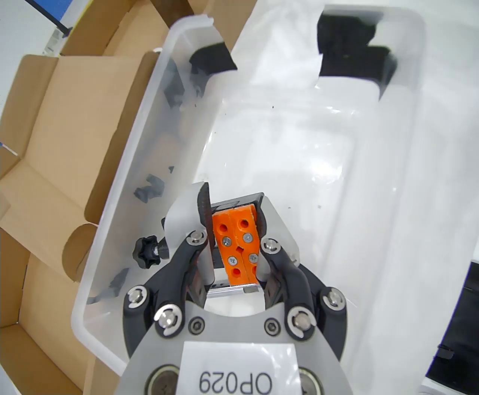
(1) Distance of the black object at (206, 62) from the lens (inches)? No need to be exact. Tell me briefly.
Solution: In camera coordinates, the black object at (206, 62) has a depth of 8 inches.
